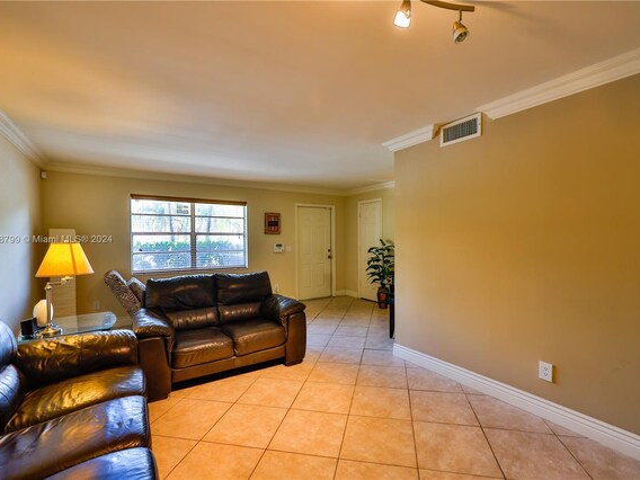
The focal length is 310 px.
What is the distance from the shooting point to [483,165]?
2.57m

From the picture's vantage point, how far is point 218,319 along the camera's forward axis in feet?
11.2

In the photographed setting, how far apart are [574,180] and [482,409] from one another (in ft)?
5.88

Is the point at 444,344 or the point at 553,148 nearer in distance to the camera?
the point at 553,148

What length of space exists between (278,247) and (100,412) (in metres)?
4.67

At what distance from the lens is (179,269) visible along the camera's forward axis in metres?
5.27

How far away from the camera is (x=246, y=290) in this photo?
3.66 metres

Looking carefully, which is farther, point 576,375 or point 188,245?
point 188,245

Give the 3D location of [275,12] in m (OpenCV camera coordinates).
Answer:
(-0.21, -1.06, 1.45)

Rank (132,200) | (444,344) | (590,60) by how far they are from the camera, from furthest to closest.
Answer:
(132,200)
(444,344)
(590,60)

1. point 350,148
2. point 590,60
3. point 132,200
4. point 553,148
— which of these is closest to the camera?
point 590,60

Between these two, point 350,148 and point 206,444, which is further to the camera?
point 350,148

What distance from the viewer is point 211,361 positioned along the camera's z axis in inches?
112

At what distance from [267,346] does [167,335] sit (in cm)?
94

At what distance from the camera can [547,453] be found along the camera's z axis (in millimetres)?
1843

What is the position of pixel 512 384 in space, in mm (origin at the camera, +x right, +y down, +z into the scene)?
(1527, 1149, 2403)

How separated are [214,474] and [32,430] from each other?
901 mm

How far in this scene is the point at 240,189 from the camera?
5755mm

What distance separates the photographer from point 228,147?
3559mm

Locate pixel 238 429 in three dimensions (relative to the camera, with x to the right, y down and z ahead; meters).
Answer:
(-0.56, 1.31, 2.15)

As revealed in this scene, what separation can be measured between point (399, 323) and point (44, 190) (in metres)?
4.98

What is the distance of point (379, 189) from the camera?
6.06 metres

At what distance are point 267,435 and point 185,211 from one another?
4.18 metres
